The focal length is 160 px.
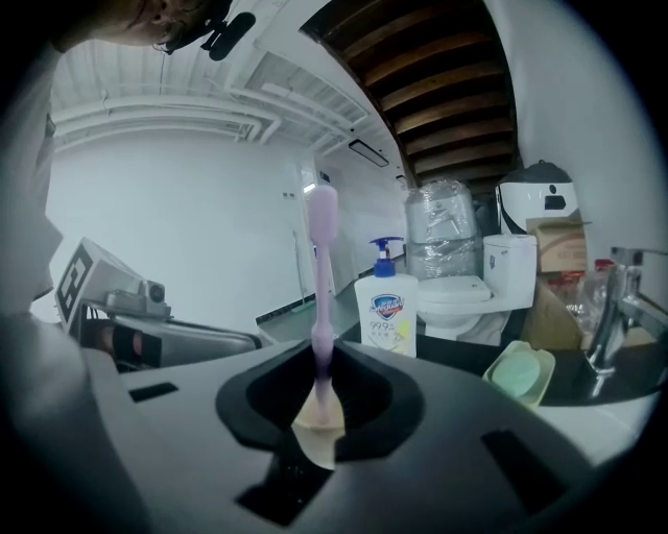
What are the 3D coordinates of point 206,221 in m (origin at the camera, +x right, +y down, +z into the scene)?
(-1.205, -0.438, 1.277)

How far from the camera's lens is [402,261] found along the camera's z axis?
12.214ft

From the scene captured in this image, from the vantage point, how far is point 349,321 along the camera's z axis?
1.472 meters

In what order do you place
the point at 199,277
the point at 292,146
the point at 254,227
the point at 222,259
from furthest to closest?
1. the point at 292,146
2. the point at 254,227
3. the point at 222,259
4. the point at 199,277

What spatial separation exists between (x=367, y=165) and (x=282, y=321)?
3559 mm

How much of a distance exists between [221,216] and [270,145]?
118.1cm

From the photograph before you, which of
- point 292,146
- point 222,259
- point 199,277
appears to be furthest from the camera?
point 292,146

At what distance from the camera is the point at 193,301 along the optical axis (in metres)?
1.194

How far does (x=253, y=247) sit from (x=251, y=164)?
3.302 ft

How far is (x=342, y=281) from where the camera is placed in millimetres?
2398

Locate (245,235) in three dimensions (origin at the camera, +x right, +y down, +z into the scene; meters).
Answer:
(-0.906, -0.338, 1.569)

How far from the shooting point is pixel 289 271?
194.6cm

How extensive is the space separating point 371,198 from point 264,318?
3007 mm

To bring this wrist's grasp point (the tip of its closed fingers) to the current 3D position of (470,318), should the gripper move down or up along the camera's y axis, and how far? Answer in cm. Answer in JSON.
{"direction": "down", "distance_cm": 20.4}

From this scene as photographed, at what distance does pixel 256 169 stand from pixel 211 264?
1202 mm

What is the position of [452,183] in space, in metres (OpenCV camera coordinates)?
(0.829, -0.566, 0.834)

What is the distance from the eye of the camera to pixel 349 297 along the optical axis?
2.076 m

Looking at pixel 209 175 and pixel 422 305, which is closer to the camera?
pixel 422 305

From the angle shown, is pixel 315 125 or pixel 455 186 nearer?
pixel 455 186

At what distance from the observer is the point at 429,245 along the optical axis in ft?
3.260

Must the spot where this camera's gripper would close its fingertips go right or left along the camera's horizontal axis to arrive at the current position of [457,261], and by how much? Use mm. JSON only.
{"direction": "right", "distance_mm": 861}

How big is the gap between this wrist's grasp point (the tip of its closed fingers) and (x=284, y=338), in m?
1.463

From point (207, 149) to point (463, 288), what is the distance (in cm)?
245.2

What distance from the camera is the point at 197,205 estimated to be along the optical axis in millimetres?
1206

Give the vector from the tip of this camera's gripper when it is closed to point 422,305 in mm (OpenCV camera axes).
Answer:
(500, 154, 653)

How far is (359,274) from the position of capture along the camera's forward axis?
9.247ft

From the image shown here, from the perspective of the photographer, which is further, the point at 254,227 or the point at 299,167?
the point at 299,167
